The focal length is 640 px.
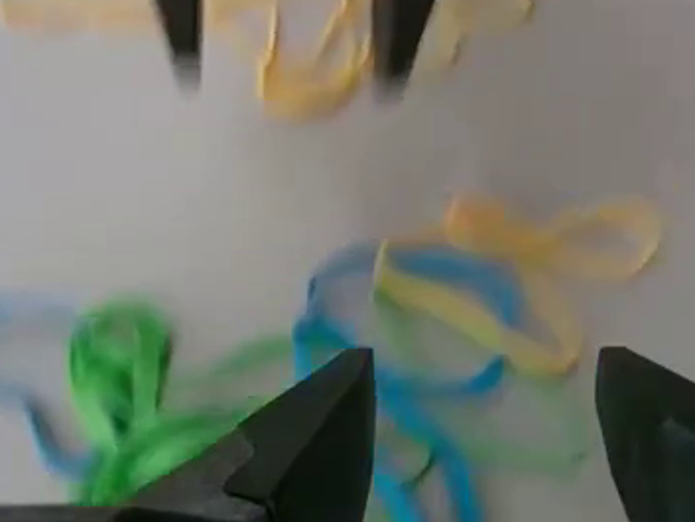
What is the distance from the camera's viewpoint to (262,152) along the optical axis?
0.803 feet

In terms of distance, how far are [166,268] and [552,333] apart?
0.13 m

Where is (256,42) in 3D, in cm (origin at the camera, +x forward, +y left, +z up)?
(28.0, 3.8, 9.3)

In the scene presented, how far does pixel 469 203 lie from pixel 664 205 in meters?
0.07

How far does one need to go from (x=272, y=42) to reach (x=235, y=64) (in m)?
0.02

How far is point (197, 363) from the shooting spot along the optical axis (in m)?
0.20

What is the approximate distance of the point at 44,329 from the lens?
0.21 meters

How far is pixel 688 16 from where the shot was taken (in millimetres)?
265

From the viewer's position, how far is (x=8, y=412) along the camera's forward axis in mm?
198

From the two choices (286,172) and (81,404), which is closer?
(81,404)

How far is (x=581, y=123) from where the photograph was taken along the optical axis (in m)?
0.24

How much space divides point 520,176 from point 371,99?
6.9 centimetres

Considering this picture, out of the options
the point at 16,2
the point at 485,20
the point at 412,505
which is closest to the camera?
the point at 412,505

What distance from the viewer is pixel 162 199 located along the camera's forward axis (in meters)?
0.24

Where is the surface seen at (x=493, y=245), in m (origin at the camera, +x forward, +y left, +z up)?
(0.210, -0.049, 0.005)

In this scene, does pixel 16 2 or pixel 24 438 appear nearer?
pixel 24 438

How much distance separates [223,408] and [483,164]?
123 mm

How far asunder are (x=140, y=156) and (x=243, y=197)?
1.83 inches

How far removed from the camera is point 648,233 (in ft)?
0.68

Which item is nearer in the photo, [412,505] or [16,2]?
[412,505]

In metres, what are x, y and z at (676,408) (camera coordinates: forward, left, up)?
(0.075, -0.041, -0.019)

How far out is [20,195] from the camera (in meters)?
0.24

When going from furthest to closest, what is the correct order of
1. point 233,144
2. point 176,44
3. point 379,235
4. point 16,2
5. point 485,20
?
1. point 16,2
2. point 485,20
3. point 233,144
4. point 379,235
5. point 176,44
